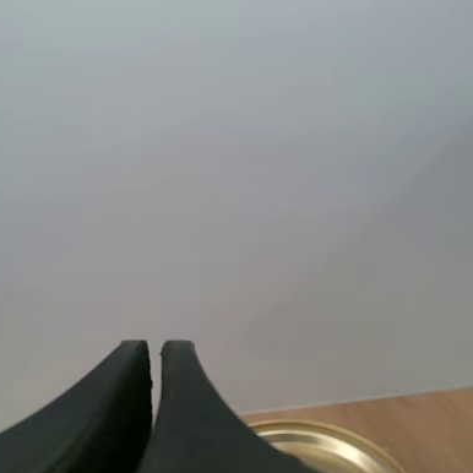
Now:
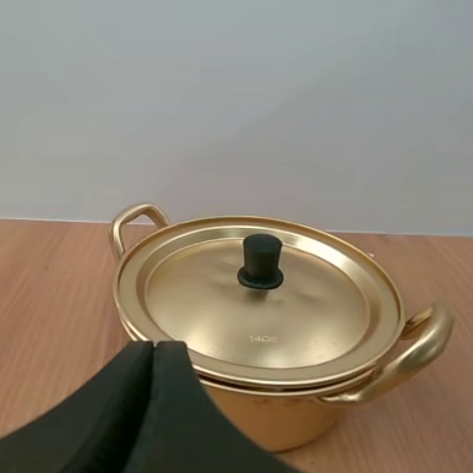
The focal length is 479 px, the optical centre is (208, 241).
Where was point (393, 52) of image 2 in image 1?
[370, 244]
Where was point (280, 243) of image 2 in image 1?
[300, 463]
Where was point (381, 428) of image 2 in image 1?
out of view
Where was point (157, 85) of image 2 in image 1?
[175, 303]
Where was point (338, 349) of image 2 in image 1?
out of view
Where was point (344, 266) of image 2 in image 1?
[365, 464]
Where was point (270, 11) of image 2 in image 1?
[259, 232]
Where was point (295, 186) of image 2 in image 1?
[311, 367]
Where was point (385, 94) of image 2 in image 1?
[372, 278]
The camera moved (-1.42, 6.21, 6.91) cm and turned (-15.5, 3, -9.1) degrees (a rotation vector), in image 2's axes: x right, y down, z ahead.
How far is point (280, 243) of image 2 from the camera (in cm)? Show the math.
Same point in image 1: (300, 463)
Lens distortion: small
Corrected for the turn = (300, 463) rotated by (15.5, -3, 9.1) degrees = (244, 328)
Shift in y = 328 − 243 = 85 px
Pixels from centre = 328 − 241 = 87 px
Depth = (focal length × move down − pixels from centre × move ahead) ÷ shift = (479 × 6.21 − 87 × 6.91) ÷ 85 = (2974.59 − 601.17) ÷ 85 = 2373.42 ÷ 85 = 27.9 cm
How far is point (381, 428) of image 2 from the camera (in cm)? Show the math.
Same point in image 1: out of view, so can't triangulate
Depth by eye ≈ 28.3 cm
